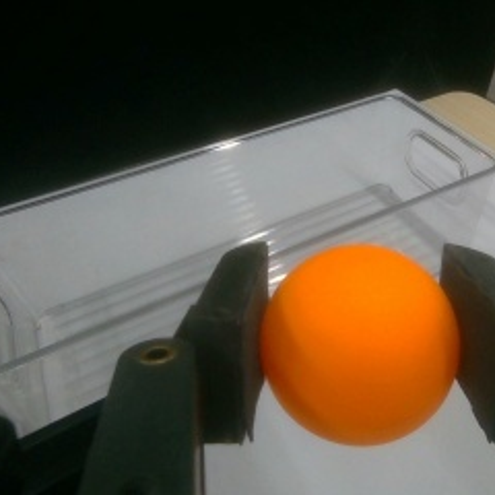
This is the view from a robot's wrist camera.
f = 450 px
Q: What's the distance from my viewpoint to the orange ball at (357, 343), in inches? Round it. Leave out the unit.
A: 3
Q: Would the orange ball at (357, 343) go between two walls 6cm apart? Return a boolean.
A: true
